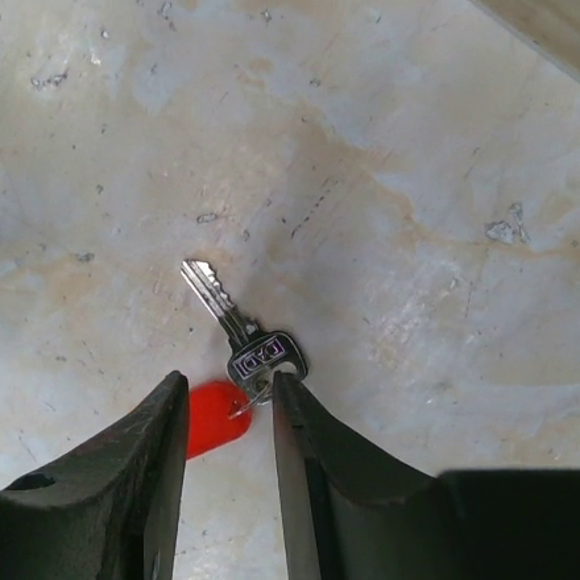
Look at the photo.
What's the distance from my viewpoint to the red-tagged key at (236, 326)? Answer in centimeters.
Somewhere near 16.5 centimetres.
